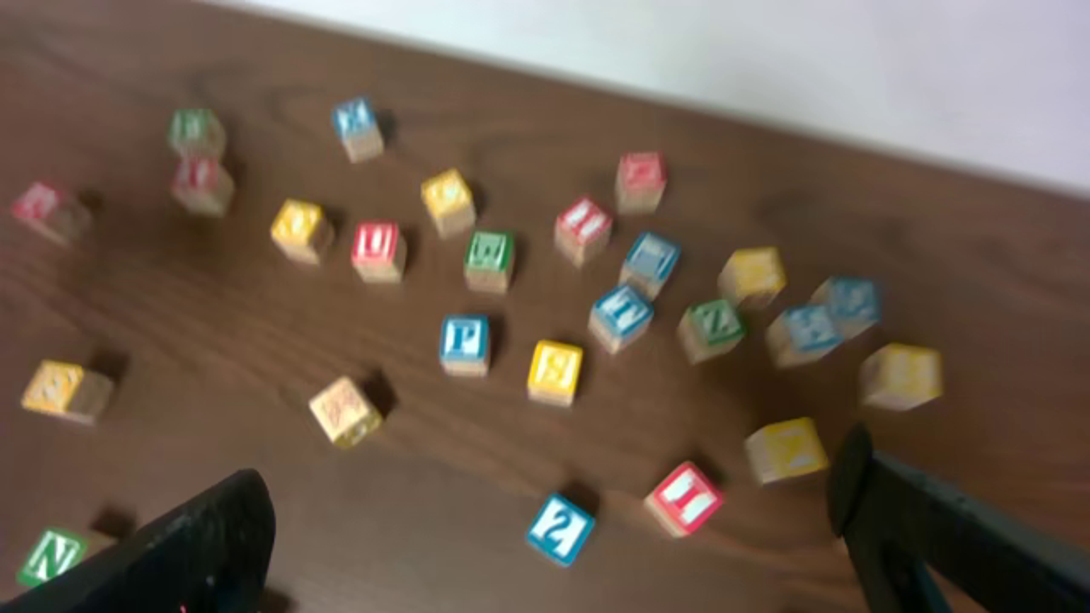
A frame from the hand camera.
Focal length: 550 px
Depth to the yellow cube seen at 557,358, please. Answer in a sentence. The camera is 0.357m from the yellow cube seen at 557,358.
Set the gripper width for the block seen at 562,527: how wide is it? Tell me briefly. About 0.030m, judging by the image.
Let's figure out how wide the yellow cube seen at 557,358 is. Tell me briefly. Just about 0.029m.
